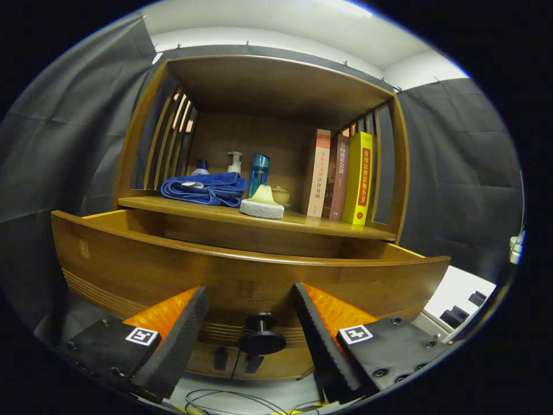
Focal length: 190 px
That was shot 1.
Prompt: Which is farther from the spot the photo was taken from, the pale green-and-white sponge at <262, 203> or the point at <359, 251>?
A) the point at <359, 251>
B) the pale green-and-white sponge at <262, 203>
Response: A

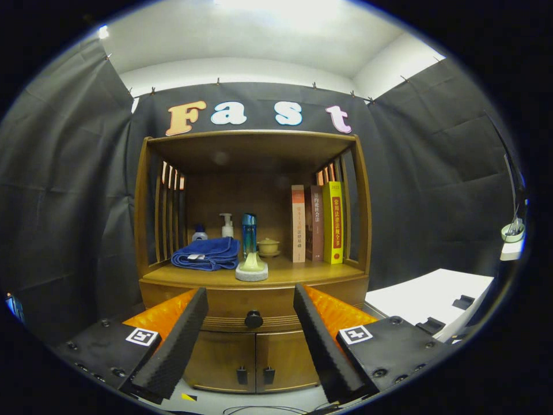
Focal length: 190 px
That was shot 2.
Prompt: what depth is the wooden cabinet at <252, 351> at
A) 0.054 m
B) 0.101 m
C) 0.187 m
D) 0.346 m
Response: D

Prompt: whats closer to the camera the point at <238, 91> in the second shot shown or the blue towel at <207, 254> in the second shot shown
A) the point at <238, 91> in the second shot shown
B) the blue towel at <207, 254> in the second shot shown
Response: B

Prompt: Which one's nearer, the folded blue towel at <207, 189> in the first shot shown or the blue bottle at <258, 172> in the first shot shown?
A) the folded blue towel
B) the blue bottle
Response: A

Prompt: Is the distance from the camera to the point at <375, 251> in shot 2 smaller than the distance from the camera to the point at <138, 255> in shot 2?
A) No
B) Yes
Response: A

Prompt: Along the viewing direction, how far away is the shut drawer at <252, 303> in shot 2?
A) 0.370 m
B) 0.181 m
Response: A

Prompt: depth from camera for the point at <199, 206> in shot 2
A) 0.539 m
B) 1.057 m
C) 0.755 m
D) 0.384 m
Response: C

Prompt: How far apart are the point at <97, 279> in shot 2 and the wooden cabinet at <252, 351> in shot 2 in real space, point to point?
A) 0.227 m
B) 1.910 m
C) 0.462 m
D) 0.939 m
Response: D

